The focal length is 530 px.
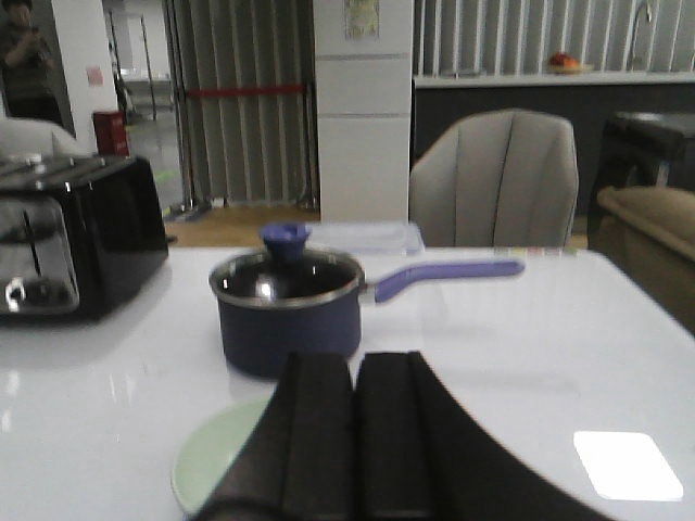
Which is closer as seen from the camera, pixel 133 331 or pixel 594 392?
pixel 594 392

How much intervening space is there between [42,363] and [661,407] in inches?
25.52

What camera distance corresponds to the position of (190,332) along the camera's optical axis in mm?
669

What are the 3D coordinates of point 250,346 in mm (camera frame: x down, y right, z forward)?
(104, -98, 561)

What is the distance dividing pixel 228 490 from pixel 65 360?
0.62 meters

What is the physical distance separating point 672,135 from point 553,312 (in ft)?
4.24

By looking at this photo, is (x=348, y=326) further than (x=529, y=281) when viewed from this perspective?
No

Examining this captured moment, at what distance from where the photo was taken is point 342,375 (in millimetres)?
105

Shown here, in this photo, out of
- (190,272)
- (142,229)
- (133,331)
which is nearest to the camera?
(133,331)

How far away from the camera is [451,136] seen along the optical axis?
1.55m

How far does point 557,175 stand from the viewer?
53.92 inches

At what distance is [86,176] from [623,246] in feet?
4.66

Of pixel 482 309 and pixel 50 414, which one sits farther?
pixel 482 309

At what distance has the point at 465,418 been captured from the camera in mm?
90

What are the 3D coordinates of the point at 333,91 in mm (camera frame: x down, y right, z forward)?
(-898, -58, 3079)

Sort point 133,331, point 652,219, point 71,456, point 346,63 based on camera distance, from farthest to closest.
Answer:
point 346,63 > point 652,219 > point 133,331 > point 71,456

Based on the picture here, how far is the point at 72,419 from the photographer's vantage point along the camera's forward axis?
0.51m

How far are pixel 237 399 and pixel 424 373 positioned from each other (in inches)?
18.37

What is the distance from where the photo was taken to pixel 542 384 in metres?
0.55

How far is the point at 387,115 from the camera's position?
3.08 metres

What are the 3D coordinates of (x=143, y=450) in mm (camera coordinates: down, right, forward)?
(176, -174, 468)

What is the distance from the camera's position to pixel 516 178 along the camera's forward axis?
1489 millimetres

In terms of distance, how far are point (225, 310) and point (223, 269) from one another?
6.4cm
